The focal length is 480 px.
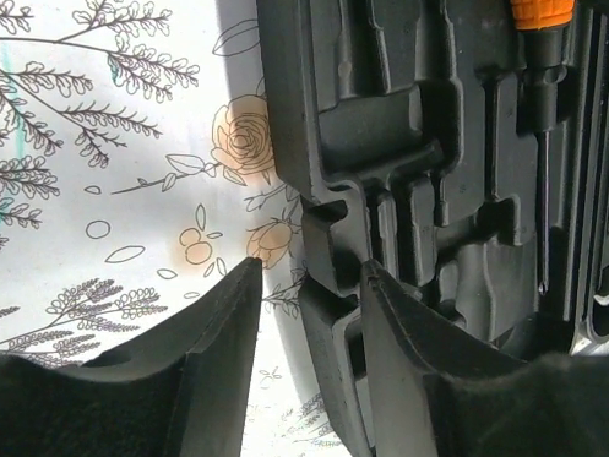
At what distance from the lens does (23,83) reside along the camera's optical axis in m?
0.119

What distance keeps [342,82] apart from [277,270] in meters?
0.072

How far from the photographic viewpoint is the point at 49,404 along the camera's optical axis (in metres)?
0.039

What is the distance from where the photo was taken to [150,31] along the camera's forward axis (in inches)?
5.12

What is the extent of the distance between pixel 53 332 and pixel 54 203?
0.126 feet

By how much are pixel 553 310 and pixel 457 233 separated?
90 millimetres

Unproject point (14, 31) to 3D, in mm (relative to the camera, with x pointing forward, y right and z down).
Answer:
(115, -70, -48)

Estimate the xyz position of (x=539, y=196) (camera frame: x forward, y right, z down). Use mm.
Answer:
(208, 105, -14)

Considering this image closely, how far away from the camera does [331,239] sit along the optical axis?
0.479ft

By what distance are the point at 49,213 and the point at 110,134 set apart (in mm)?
27

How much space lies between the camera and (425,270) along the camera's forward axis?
181 millimetres

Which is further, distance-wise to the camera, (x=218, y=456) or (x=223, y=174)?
(x=223, y=174)

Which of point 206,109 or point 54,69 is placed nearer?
point 54,69

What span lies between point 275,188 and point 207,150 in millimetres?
28

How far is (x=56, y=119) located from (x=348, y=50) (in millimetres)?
82

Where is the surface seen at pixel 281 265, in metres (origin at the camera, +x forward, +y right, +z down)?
(0.176, -0.008, 0.013)

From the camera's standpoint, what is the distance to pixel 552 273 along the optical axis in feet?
0.767

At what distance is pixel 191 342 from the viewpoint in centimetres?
8.4

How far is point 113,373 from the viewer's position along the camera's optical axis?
0.214 feet

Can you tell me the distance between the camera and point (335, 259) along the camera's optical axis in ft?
0.488

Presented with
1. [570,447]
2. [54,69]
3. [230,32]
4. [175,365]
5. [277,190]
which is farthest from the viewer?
[277,190]

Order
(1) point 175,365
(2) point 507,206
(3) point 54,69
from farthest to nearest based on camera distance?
(2) point 507,206, (3) point 54,69, (1) point 175,365
